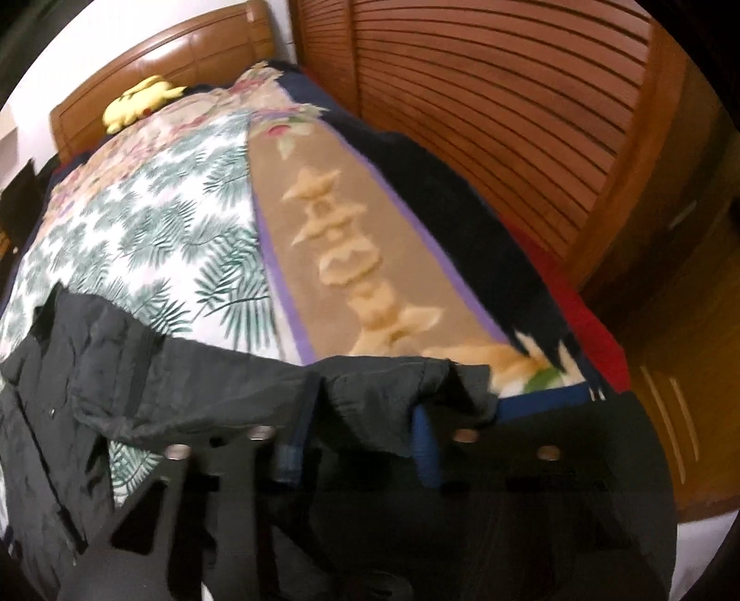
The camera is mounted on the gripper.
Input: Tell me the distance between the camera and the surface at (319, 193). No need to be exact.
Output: About 12 inches.
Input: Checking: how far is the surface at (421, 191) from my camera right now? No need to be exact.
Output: About 12 inches.
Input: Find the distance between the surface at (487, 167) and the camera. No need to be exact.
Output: About 13 inches.
